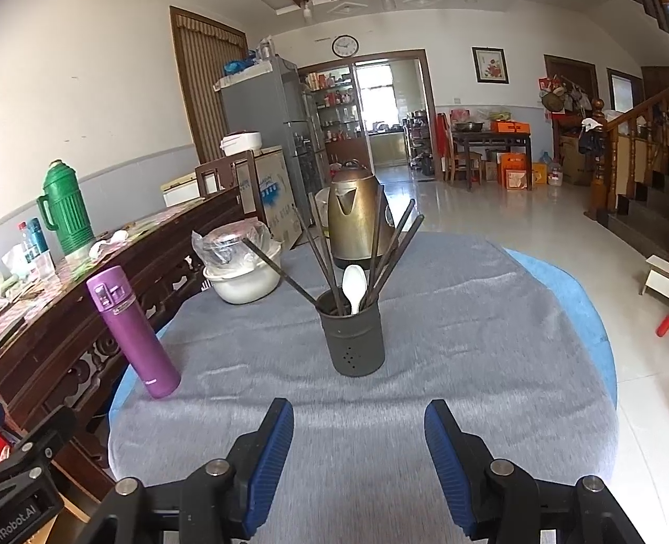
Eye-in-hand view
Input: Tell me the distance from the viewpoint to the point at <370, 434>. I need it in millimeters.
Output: 322 mm
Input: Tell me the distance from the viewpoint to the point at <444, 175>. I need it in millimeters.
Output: 4366 mm
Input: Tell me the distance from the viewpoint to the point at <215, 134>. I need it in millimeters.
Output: 2749 mm
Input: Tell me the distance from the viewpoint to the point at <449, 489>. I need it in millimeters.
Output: 74 mm
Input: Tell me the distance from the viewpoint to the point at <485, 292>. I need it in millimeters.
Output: 538 mm
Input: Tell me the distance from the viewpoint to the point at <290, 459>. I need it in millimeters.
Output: 311 mm
